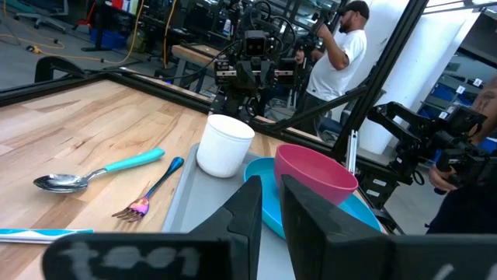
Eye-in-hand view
- To touch the cup at (228, 135) and then the teal-handled spoon at (56, 183), should the gripper travel to the right or left?
- Left
- If this picture were rotated 90 degrees counterclockwise, which of the teal-handled spoon at (56, 183) or the cup at (228, 135) would be further left?
- The cup
- If I tell someone standing where the camera is to look left of the teal-handled spoon at (56, 183) to find the cup at (228, 135), is that correct advice?
- No
